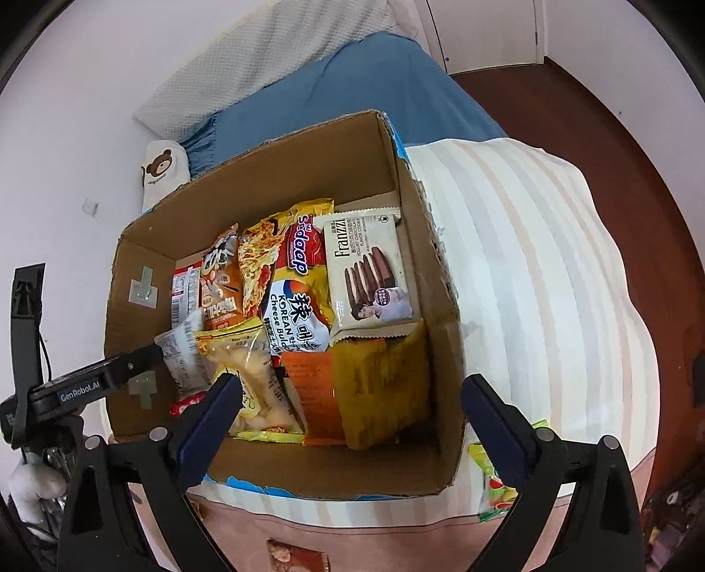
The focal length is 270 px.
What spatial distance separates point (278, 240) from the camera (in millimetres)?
247

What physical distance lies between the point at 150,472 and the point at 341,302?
0.176 m

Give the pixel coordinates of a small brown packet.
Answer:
(295, 559)

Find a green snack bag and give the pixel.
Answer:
[498, 479]

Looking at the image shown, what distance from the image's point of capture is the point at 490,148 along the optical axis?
27.5cm

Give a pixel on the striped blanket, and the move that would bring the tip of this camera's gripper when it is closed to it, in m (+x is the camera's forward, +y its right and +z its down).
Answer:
(528, 263), offset (0.073, 0.157, -0.066)

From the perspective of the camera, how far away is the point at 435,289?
153mm

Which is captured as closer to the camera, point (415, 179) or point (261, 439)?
point (415, 179)

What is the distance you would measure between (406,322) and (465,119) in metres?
0.734

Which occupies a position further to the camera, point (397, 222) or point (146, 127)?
point (146, 127)

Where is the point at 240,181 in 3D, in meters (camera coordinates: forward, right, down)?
(0.218, -0.101, -0.107)

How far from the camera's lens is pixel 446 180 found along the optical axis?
0.257 meters

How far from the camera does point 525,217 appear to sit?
0.706ft

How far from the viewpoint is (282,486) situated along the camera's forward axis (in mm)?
127

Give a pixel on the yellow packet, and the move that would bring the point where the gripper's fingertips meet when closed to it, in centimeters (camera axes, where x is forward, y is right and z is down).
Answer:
[378,387], offset (3.0, 1.6, 1.9)

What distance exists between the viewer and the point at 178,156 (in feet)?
3.441

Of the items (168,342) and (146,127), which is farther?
(146,127)

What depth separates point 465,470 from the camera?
0.188m

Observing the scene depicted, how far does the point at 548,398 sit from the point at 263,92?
1.554 m

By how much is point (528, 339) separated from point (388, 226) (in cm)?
15.6

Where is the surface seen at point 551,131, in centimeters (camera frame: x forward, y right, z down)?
(92.0, 105.6, -87.3)
